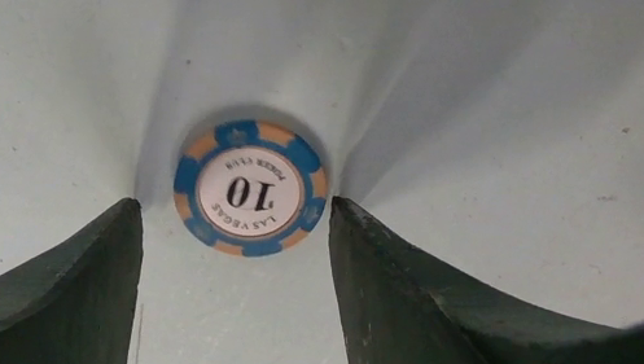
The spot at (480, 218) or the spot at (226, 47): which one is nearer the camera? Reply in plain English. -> Looks like the spot at (226, 47).
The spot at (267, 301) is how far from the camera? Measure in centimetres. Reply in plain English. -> I'd estimate 16.9 cm.
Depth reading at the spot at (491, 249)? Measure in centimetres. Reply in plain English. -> It's 16.5 cm away.
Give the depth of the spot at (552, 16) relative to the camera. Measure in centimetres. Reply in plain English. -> The spot at (552, 16) sits about 13.1 cm away.
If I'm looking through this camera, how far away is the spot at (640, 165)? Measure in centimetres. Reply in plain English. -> About 15.5 cm.
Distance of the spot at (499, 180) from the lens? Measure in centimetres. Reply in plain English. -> Somewhere near 15.3 cm.
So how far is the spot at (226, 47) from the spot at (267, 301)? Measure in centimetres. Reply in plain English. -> approx 7.9 cm
